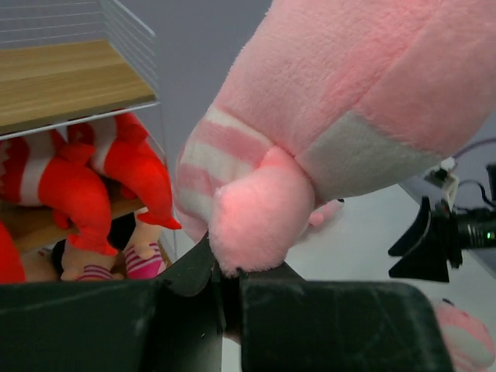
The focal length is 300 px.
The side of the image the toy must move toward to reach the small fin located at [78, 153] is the left.
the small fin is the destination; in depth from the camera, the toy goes farther
